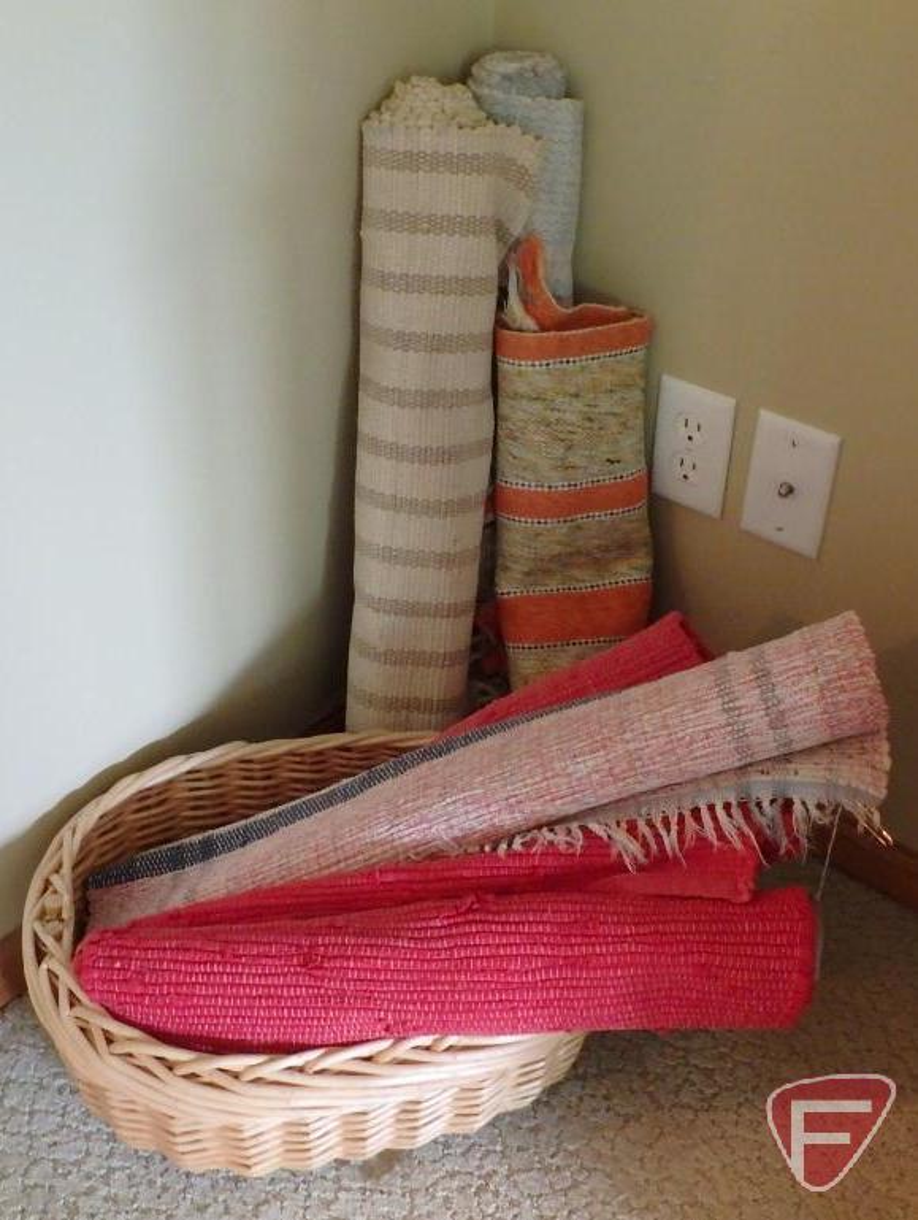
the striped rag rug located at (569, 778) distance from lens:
1.44 meters
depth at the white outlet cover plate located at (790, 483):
1.58 meters
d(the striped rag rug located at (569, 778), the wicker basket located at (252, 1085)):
0.33 meters
